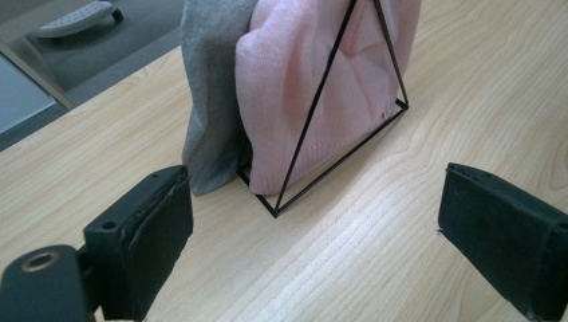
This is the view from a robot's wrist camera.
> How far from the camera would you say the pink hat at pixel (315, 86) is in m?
0.182
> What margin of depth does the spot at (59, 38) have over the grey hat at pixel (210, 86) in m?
1.340
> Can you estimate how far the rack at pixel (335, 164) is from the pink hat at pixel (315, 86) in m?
0.130
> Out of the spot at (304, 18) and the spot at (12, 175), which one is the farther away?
spot at (12, 175)
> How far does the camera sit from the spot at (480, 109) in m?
0.313
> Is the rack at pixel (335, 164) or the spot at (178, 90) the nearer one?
rack at pixel (335, 164)
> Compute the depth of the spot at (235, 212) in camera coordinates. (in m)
0.284
